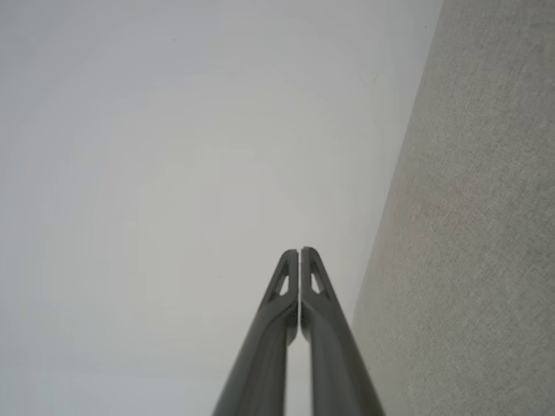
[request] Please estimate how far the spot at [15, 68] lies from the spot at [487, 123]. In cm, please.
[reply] It comes to 71 cm.
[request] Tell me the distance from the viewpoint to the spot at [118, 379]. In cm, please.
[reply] 83 cm from the camera.
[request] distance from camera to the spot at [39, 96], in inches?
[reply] About 21 in from the camera.
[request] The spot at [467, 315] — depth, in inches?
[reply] The depth is 8 in.
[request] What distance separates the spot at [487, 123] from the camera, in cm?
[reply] I'd estimate 20 cm.
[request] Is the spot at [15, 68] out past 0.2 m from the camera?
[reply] Yes.
